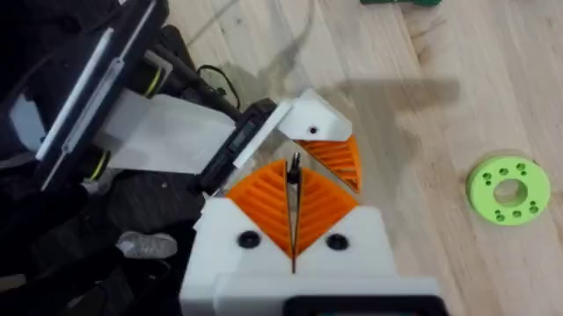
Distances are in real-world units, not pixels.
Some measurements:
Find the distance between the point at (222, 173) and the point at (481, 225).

36.1cm

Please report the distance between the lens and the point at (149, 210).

164.2cm

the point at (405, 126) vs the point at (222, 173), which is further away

the point at (405, 126)

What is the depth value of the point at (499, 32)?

38.7cm

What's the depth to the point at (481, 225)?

43.2cm

